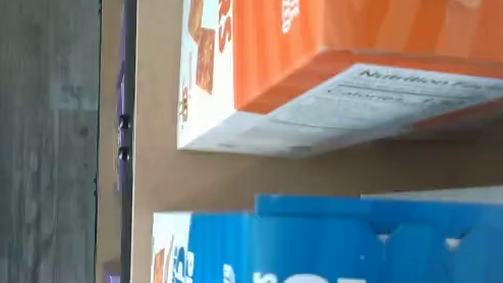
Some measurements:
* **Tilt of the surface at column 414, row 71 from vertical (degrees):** 2
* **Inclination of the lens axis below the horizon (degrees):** 74
